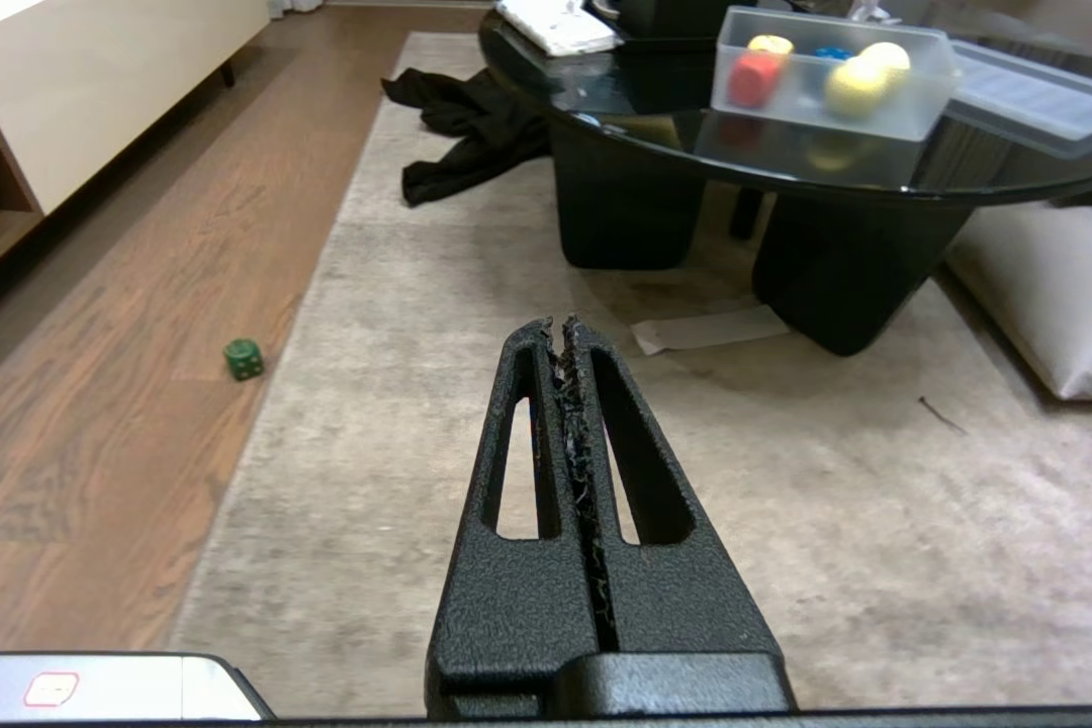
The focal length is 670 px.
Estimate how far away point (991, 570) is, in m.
0.81
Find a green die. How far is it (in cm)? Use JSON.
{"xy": [243, 355], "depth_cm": 101.3}
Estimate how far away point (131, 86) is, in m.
1.38
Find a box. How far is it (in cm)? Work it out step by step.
Location: (917, 97)
Edges: (717, 58), (954, 89)
Span in the image = √((954 - 717)² + (89 - 58)²) = 239 px
Real span ≈ 24.2 cm
Distance from the camera = focal length · real span / span in the image = 670 · 24.2 / 239 = 67.8 cm
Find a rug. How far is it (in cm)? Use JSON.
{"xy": [925, 519], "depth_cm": 85.9}
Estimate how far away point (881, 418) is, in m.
0.99
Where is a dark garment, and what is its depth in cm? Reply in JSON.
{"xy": [472, 109], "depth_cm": 164.2}
